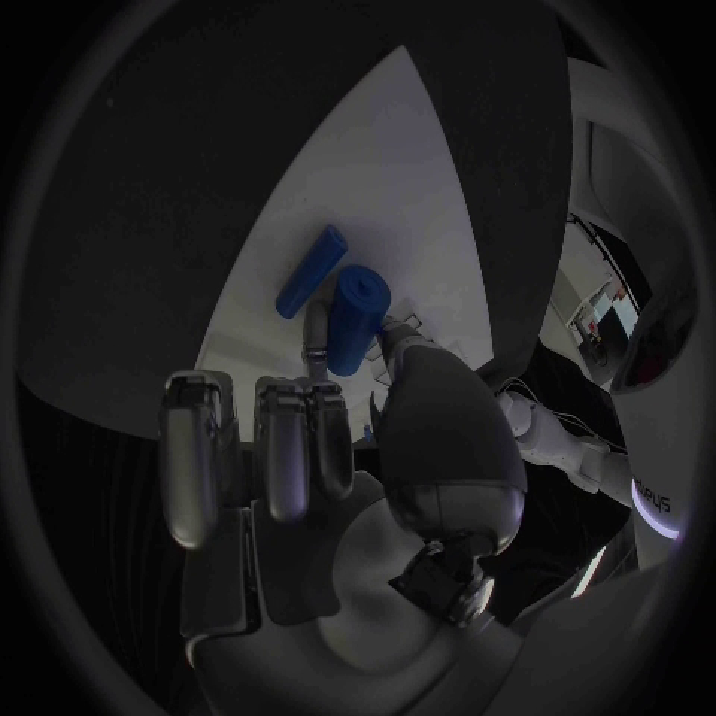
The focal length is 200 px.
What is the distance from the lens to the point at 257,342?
0.15m

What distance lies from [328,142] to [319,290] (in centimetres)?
7.3

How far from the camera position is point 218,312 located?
0.382 ft

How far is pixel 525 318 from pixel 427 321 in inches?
8.76

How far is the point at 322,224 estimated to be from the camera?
0.10 metres

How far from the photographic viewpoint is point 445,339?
0.714 ft

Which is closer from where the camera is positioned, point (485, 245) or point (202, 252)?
point (202, 252)

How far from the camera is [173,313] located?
4.08 inches

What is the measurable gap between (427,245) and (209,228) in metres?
0.13

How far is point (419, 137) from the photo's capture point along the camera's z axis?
7.3 centimetres

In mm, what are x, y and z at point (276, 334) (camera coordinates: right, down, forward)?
(-58, -13, 146)

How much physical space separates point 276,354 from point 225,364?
46 millimetres

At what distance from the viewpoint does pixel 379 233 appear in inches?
4.28

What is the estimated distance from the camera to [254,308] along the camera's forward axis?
0.404ft

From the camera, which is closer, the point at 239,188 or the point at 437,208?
the point at 239,188

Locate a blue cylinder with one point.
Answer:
(354, 316)

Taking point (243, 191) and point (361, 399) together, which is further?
point (361, 399)

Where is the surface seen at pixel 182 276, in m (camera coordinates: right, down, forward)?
(-0.101, -0.038, 0.090)
